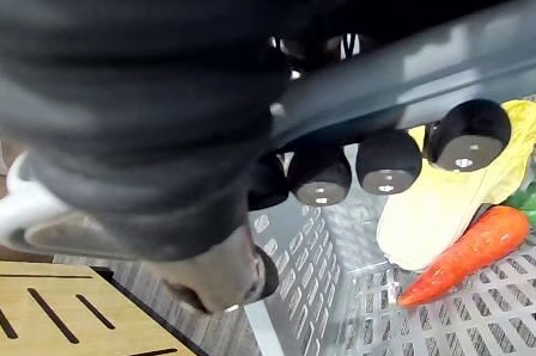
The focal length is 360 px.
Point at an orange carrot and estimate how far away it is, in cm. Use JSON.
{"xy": [498, 233], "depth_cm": 31.6}
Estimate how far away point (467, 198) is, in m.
0.313
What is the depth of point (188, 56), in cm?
4.7
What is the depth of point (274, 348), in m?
0.240
